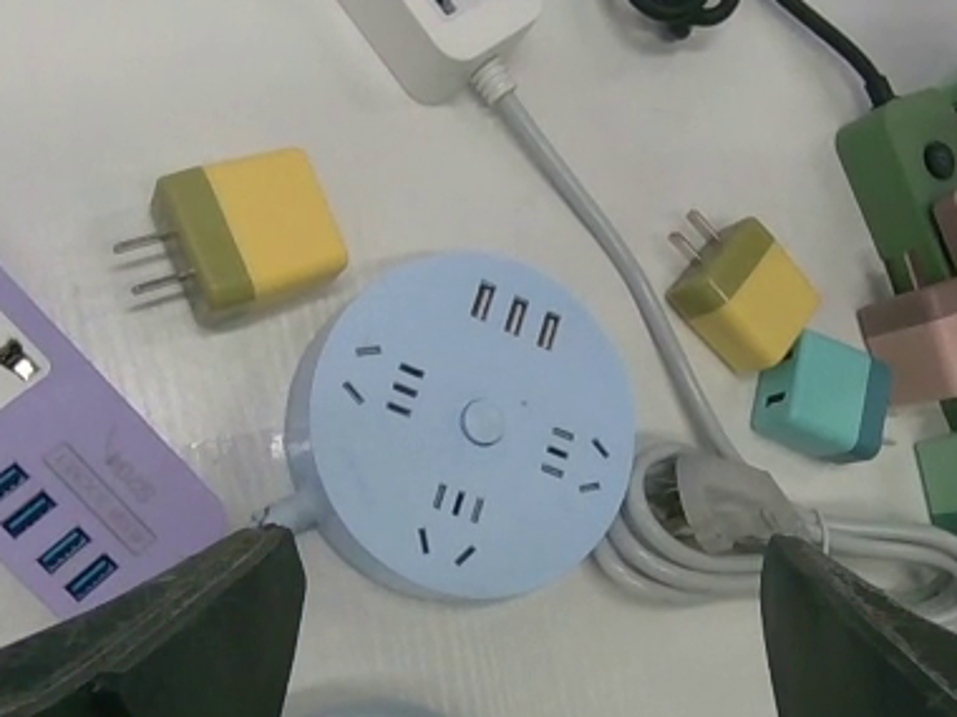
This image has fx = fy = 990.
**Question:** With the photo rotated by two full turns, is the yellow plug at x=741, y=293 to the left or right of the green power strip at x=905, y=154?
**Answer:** left

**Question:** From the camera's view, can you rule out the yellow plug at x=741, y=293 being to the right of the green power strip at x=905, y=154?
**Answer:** yes

